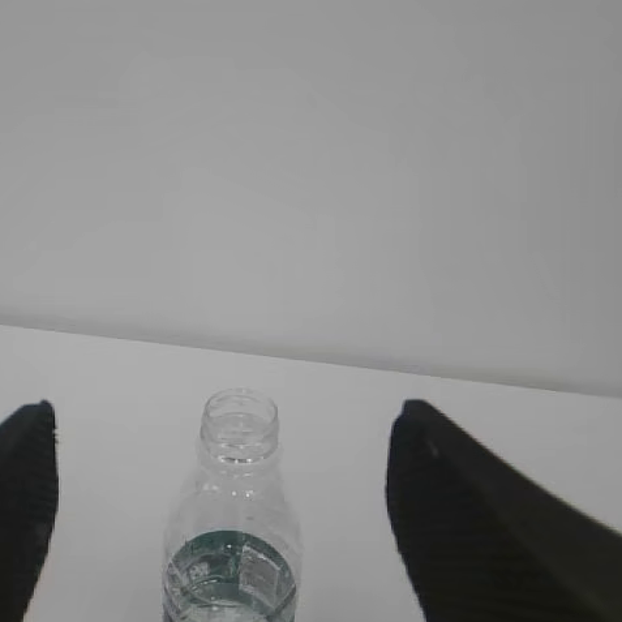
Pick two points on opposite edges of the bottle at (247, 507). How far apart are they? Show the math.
Actual size ≈ 4.7 cm
Endpoints: (176, 507), (290, 507)
Apparent size = 290 - 176 = 114 px
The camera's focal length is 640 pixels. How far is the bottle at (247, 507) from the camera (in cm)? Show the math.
Distance from the camera = focal length * actual size / apparent size = 640 * 4.7 / 114 = 26.4 cm
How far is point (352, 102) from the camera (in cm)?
47.4
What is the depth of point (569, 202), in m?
0.492
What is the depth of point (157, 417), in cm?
49.4
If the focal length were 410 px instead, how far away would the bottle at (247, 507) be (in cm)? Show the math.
Distance from the camera = focal length * actual size / apparent size = 410 * 4.7 / 114 = 16.9 cm
